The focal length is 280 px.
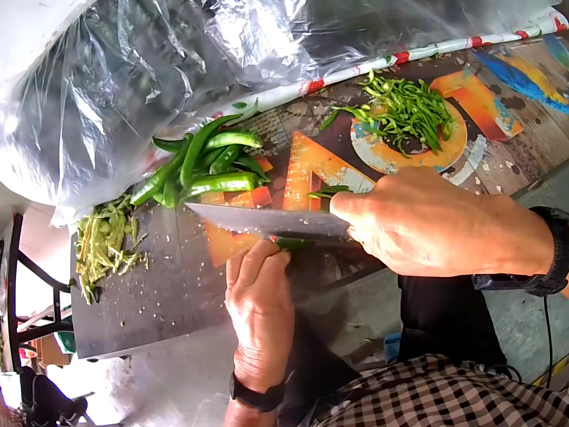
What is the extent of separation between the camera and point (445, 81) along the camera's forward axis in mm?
316

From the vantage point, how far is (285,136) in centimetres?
37.2

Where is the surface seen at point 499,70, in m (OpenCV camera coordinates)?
(0.334, -0.232, 0.294)

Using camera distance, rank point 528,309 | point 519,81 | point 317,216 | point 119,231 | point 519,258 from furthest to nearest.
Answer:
point 528,309
point 119,231
point 519,81
point 317,216
point 519,258

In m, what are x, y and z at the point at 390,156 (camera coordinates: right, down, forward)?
(0.124, -0.068, 0.307)

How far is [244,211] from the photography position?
240 millimetres

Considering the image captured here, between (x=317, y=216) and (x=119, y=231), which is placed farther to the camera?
(x=119, y=231)

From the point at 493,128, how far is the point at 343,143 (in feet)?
0.68

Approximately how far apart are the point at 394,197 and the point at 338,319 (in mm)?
932

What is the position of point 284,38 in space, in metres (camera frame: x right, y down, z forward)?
(-0.005, -0.206, 0.280)

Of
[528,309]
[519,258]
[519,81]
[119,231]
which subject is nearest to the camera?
[519,258]

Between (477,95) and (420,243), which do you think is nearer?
(420,243)

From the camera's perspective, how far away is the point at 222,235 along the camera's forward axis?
1.135ft

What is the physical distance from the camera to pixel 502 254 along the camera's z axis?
0.12 m

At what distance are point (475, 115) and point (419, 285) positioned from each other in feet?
1.05

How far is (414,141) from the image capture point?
0.30m

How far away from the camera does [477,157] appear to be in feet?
0.88

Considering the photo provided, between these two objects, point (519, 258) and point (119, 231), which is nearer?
point (519, 258)

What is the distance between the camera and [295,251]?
31.3 cm

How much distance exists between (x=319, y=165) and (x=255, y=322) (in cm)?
19.9

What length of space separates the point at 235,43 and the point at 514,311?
45.32 inches

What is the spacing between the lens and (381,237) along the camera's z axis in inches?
6.57

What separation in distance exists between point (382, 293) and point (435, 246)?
0.91 m
